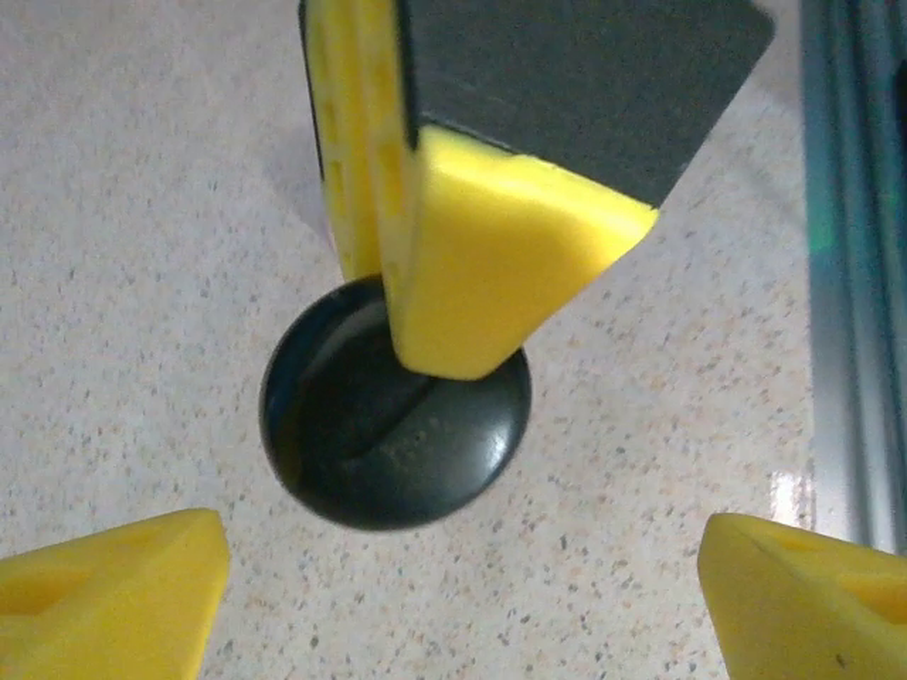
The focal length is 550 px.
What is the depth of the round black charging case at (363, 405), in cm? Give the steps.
Physical size ≈ 4.4 cm
Opposite edges: (271, 361), (502, 472)
Apparent size = √((502 − 271)² + (472 − 361)²) = 256 px
Distance from the camera = focal length × physical size / apparent size = 550 × 4.4 / 256 = 9.5 cm
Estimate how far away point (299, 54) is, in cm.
42.2
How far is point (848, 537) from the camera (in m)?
0.219
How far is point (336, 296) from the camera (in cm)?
9.1
